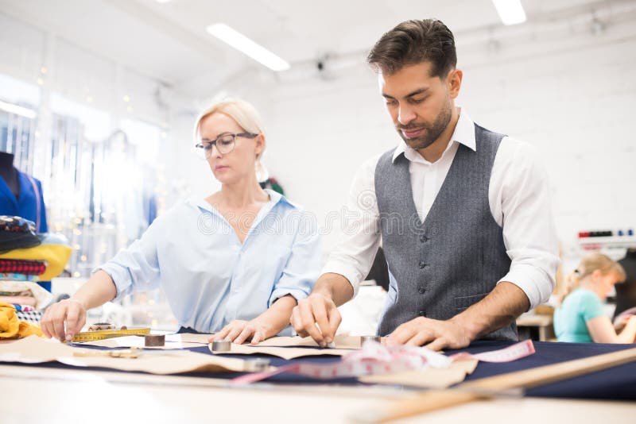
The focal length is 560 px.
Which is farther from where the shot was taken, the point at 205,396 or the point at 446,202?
the point at 446,202

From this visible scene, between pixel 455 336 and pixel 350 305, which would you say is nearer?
pixel 455 336

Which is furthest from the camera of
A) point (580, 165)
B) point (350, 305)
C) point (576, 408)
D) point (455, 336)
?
point (580, 165)

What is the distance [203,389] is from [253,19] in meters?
5.43

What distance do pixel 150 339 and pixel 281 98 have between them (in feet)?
18.1

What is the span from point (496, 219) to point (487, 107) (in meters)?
4.20

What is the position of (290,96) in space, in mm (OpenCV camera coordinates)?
(-315, -1329, 6398)

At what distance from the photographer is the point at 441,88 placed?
1479 millimetres

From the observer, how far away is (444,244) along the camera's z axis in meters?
1.45

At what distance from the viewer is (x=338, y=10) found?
209 inches

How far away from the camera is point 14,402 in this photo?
0.62 m

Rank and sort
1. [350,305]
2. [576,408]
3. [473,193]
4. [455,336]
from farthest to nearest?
[350,305], [473,193], [455,336], [576,408]

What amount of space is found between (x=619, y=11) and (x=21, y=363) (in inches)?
205

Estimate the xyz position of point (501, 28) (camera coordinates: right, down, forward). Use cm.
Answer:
(166, -167, 505)

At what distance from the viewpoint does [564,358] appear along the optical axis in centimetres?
93

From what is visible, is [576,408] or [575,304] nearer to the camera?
[576,408]

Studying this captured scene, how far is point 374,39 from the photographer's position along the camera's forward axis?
5.68 metres

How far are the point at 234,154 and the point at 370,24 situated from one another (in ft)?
14.3

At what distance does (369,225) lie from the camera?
1.67 m

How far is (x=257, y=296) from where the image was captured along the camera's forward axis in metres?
1.63

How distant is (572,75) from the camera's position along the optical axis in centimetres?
503

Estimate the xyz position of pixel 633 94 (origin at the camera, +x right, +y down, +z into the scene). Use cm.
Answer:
(271, -101, 479)

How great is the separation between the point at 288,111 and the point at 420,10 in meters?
1.91
